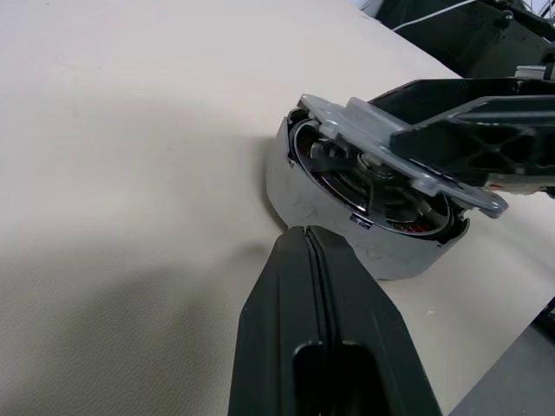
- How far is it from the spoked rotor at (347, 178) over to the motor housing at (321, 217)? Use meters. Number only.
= 0.019
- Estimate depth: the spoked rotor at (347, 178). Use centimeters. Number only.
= 13.4
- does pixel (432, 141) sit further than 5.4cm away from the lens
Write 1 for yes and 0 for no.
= 1
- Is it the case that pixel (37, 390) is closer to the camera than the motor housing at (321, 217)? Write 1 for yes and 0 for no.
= 1
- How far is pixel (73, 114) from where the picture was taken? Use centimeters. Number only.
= 14.5
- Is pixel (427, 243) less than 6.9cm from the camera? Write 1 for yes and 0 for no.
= 0
